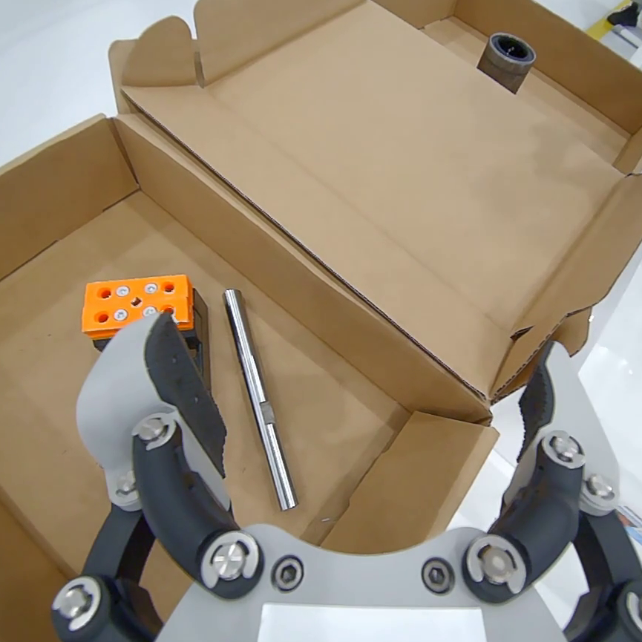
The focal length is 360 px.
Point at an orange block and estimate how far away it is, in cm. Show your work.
Location: (110, 303)
Edge pixels: (82, 312), (192, 301)
Size in the image = sqrt((192 - 82)**2 + (312 - 301)**2) = 111 px
Real size ~ 6.0 cm
Depth = focal length * real size / size in the image = 360 * 6.0 / 111 = 19.5 cm
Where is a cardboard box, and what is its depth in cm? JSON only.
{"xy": [467, 217], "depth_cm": 26.4}
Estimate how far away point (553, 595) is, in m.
0.221
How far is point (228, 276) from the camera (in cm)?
27.0
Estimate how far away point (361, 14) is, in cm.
33.1
